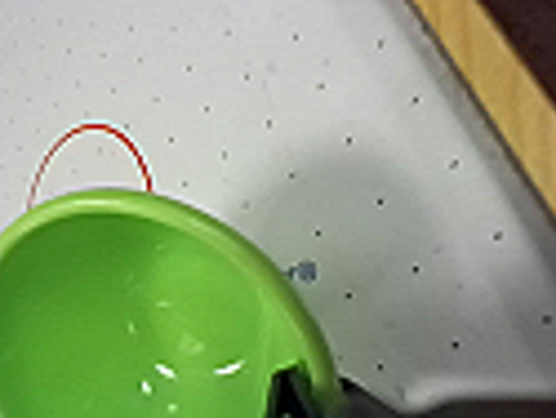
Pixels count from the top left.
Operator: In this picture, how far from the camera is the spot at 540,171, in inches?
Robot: 4.3 inches
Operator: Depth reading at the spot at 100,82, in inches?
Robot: 9.1 inches
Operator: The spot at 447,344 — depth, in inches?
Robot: 5.0 inches
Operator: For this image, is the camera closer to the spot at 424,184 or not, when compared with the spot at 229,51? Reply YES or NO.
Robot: YES
